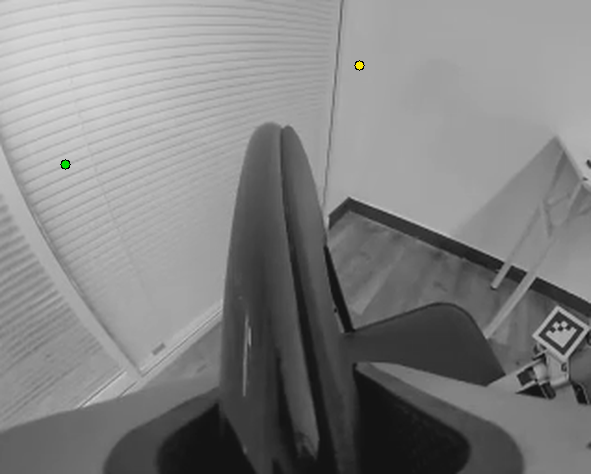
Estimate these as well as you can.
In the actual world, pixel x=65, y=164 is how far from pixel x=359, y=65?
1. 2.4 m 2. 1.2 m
2. 1.2 m

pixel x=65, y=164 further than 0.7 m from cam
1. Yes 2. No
2. No

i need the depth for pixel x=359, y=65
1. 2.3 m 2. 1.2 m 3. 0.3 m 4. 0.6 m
2. 1.2 m

